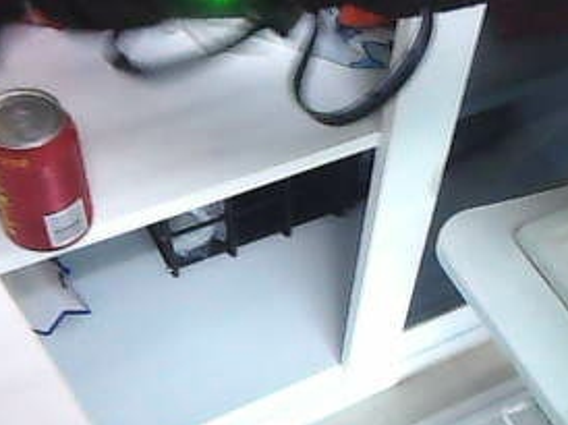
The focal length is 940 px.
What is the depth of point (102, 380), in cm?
110.4
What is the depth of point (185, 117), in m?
0.798
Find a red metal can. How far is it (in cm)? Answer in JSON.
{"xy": [27, 142], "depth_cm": 62.7}
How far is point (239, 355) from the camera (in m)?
1.144
